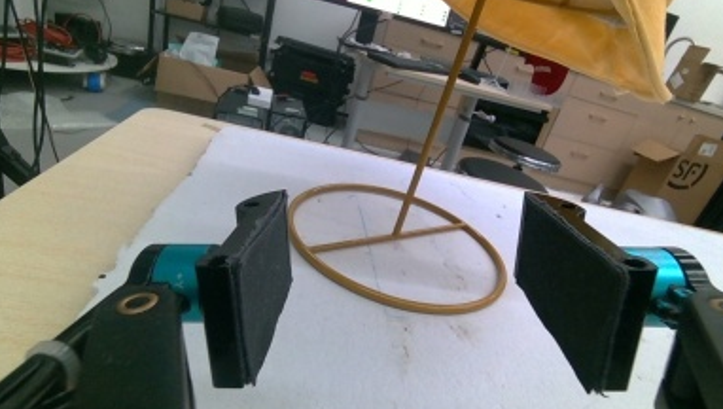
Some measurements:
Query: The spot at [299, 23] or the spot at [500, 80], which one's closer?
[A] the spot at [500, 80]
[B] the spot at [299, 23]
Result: A
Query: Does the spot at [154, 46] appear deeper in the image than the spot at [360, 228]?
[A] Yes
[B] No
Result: A
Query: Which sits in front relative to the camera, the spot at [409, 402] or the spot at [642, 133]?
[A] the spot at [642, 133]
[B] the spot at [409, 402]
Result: B
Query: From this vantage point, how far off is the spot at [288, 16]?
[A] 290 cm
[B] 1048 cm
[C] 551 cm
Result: A
